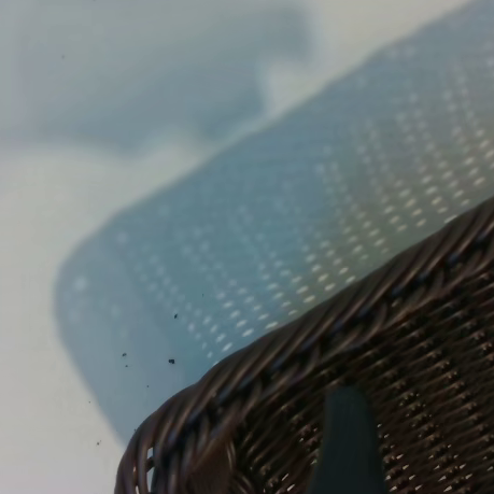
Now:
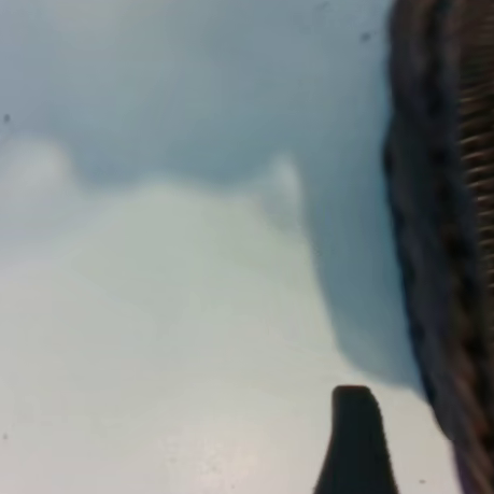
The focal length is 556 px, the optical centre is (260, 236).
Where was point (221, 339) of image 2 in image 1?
out of view
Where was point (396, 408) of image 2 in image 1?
out of view
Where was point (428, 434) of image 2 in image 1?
out of view
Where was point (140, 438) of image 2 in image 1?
out of view
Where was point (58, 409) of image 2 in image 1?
out of view
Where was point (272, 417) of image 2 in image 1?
out of view
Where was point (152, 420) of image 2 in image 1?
out of view
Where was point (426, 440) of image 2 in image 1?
out of view
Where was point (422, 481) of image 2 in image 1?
out of view
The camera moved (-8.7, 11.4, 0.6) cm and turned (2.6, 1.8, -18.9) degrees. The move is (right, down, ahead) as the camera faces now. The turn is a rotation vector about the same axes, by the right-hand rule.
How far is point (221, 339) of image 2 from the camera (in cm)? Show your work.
Same point in image 1: out of view, so can't triangulate
Depth by eye: about 24.6 cm
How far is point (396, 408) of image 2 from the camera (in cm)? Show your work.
Same point in image 1: out of view, so can't triangulate
Depth by eye: about 26.4 cm
